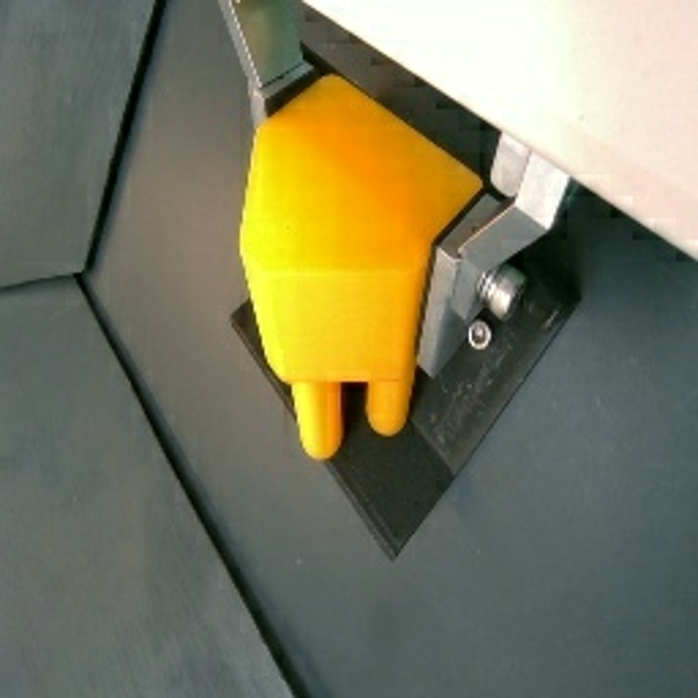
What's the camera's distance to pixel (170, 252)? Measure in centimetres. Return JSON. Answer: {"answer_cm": 29.8}
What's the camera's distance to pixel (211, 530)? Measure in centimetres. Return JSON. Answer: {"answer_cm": 29.5}
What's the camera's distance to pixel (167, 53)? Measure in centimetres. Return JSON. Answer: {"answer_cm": 28.4}
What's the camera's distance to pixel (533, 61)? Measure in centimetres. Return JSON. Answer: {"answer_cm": 6.5}
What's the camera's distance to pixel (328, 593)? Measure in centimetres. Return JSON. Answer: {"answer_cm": 24.5}
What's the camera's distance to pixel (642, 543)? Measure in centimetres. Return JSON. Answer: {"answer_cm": 16.2}
